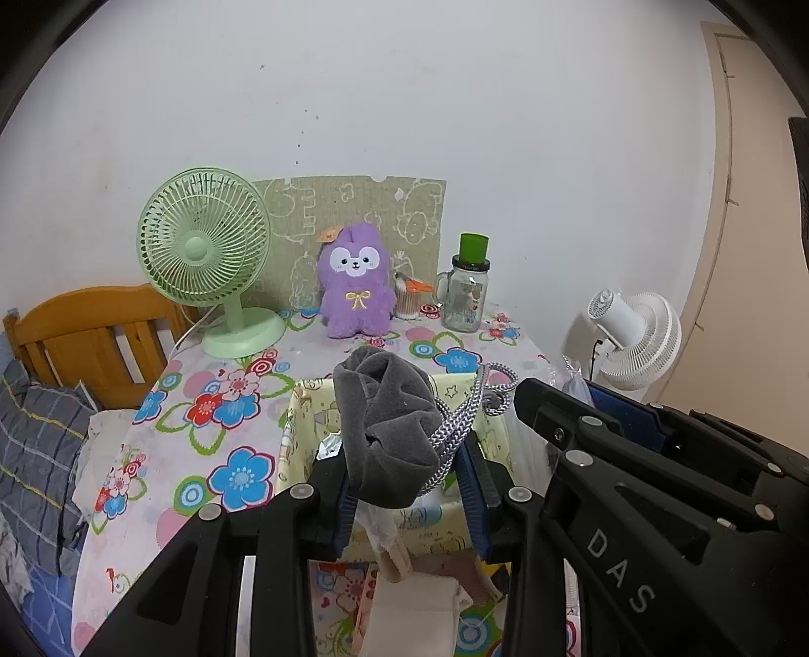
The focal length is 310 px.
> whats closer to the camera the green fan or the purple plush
green fan
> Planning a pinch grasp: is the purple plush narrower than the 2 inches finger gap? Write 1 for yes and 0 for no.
0
